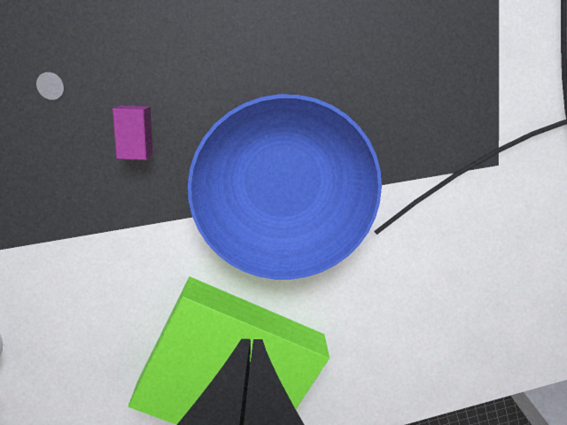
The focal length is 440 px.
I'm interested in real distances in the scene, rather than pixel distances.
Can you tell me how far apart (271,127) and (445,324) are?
289 millimetres

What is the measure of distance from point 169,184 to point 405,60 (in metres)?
0.24

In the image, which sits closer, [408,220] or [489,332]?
[408,220]

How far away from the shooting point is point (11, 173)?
1.353 ft

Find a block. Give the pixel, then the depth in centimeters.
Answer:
(133,132), 38.0 centimeters

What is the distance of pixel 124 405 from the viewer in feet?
1.68

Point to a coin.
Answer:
(50, 86)

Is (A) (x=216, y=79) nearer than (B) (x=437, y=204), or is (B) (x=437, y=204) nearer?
(A) (x=216, y=79)

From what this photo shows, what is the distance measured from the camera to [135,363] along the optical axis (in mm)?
492

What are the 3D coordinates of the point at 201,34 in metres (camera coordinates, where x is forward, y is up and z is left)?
(0.379, 0.153, 0.071)

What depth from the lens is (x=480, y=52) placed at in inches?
15.56

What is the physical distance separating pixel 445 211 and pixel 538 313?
0.17m

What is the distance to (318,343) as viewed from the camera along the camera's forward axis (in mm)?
465

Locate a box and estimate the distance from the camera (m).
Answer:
[210,343], 0.437 m

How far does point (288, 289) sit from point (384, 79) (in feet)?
0.75

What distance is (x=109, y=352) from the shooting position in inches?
19.13

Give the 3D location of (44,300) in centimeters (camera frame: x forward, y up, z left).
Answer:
(46.0, -9.3, 25.3)

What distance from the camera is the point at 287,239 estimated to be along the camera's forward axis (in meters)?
0.43

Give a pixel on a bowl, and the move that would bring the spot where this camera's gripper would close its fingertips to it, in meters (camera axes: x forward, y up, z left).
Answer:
(284,187), offset (0.297, 0.063, -0.010)

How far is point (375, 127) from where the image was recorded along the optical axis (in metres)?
0.41
